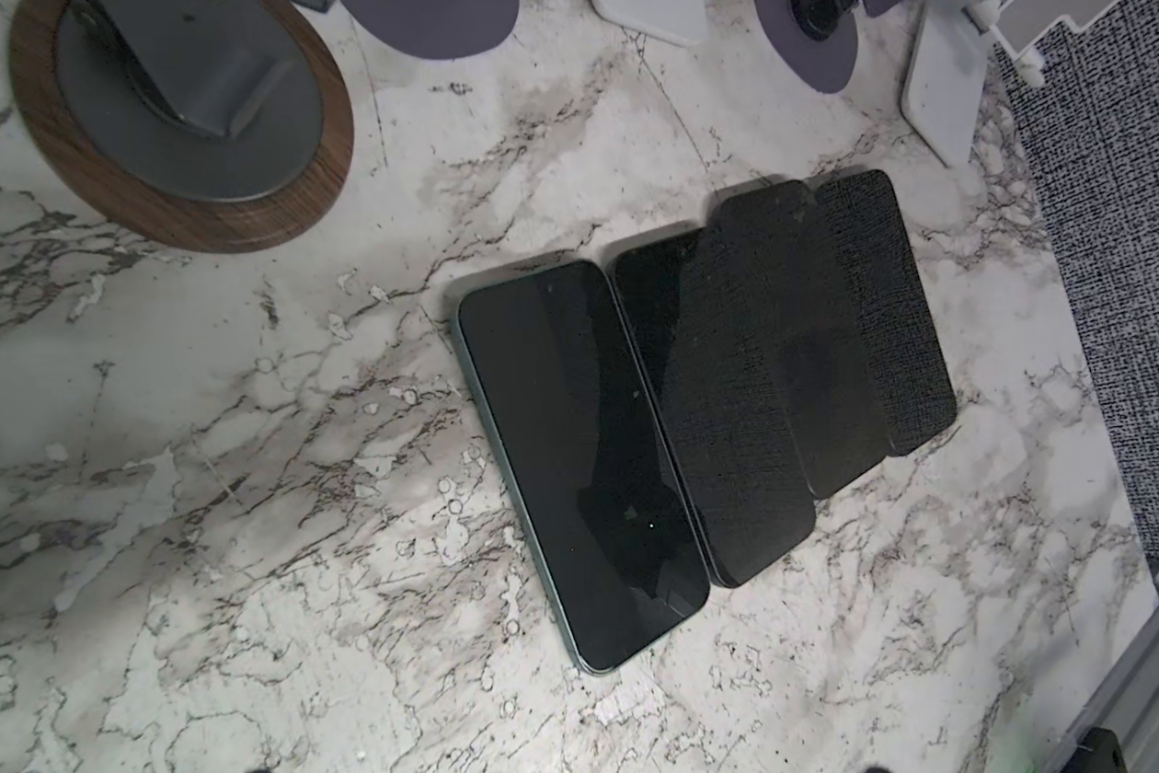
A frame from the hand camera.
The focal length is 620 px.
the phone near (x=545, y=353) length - 144mm.
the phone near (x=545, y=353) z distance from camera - 240mm.
